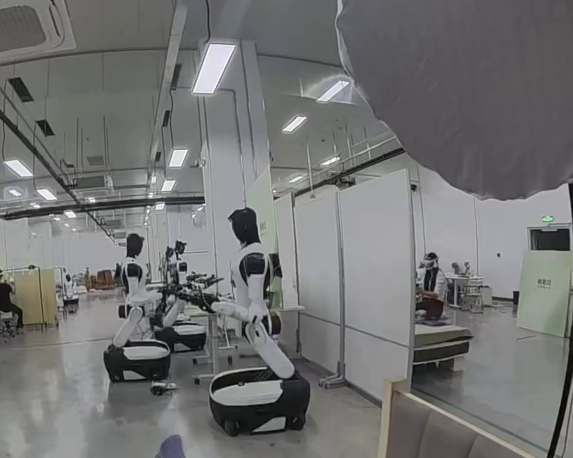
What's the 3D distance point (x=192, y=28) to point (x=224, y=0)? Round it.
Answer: ~0.9 metres
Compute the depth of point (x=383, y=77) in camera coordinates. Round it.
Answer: ~1.0 metres
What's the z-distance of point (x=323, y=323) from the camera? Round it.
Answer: ~3.8 metres
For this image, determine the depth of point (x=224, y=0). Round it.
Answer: ~5.0 metres
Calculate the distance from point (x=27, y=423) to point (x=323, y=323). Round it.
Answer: ~3.0 metres
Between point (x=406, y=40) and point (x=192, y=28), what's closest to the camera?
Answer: Point (x=406, y=40)
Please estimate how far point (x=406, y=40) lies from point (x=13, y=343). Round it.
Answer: ~7.2 metres
